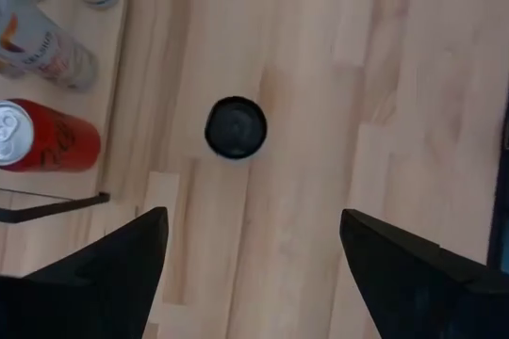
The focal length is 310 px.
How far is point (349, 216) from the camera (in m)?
0.104
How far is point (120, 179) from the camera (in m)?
0.415
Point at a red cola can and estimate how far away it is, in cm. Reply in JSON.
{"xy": [28, 137], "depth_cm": 24.7}
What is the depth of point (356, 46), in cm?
41.7
